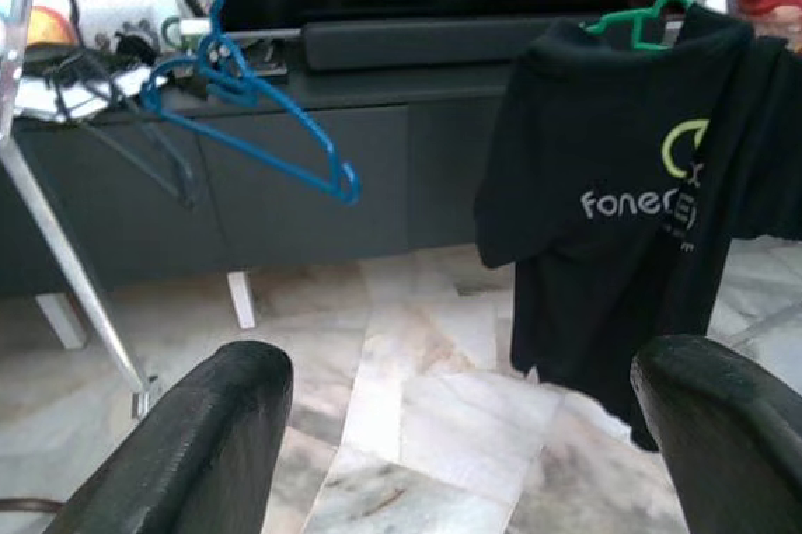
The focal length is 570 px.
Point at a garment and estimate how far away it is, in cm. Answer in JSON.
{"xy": [588, 192], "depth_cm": 72.3}
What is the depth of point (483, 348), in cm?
130.3
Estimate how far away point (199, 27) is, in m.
1.140
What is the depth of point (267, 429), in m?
0.089
